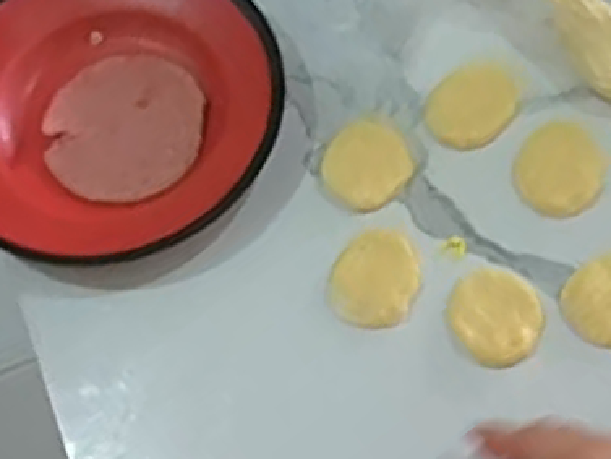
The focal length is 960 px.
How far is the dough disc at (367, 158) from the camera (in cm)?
58.5
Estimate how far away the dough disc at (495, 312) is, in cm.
54.8
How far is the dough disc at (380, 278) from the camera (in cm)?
55.6
